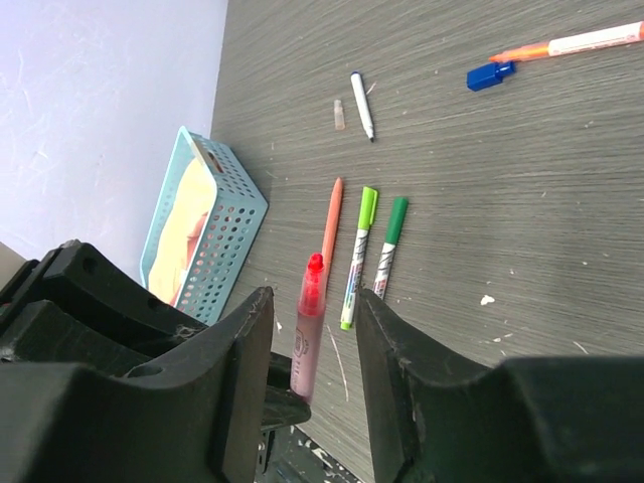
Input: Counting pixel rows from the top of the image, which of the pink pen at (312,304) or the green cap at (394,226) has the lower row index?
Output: The green cap
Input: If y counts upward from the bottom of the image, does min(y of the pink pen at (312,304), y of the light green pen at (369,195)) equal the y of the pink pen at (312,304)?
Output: Yes
